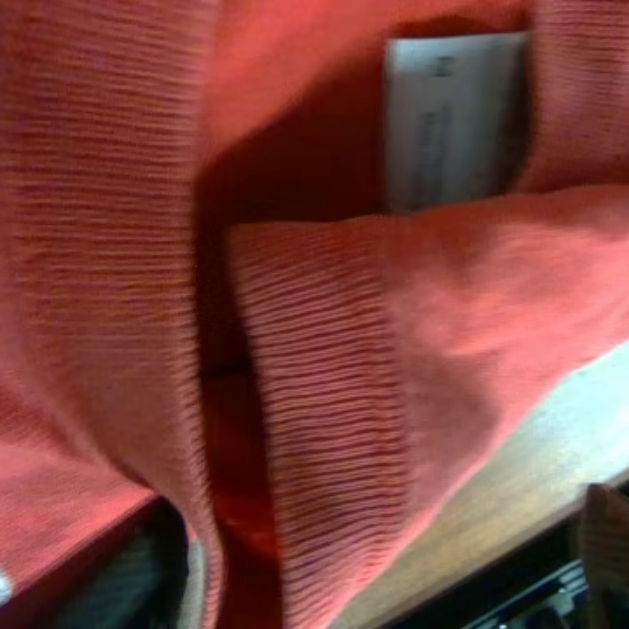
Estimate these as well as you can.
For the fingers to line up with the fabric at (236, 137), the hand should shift 3.0 centimeters left.
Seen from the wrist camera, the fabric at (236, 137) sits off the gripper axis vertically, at 5.4 centimeters up.
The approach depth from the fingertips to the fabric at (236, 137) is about 4.7 centimeters.
